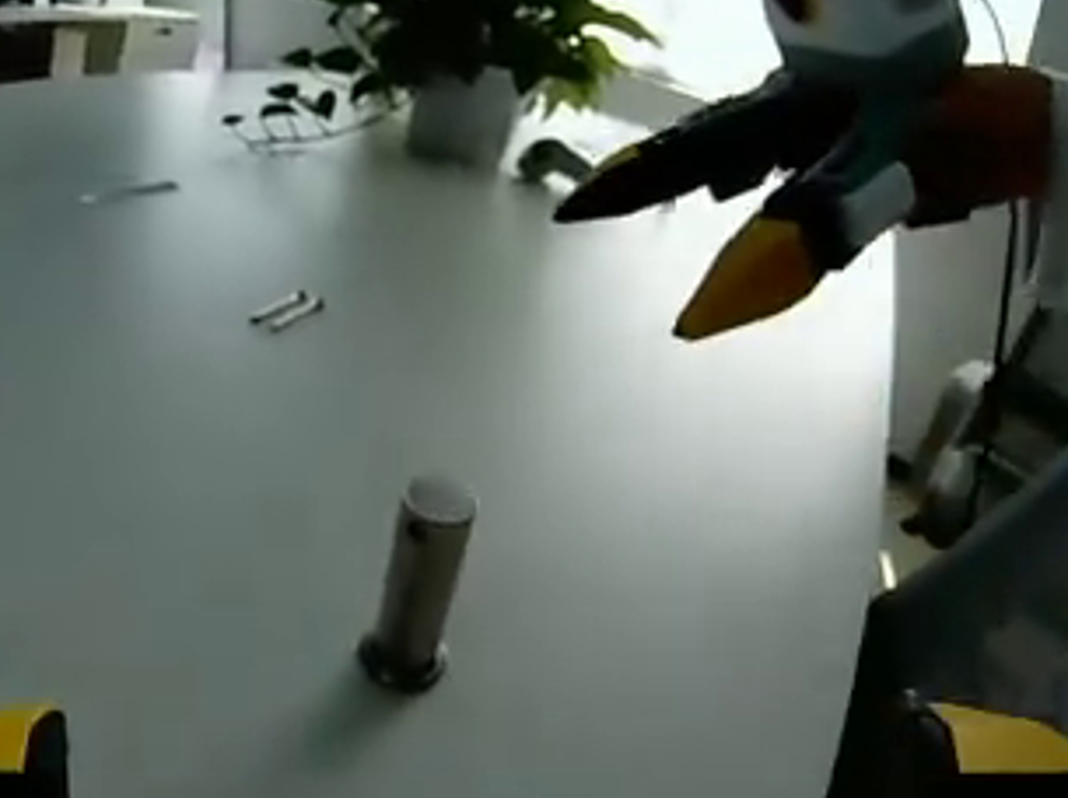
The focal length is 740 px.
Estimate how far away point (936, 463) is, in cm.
114.5
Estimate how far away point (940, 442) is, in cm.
110.6
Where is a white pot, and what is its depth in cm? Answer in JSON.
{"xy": [460, 120], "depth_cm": 85.6}
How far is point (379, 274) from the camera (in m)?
0.49
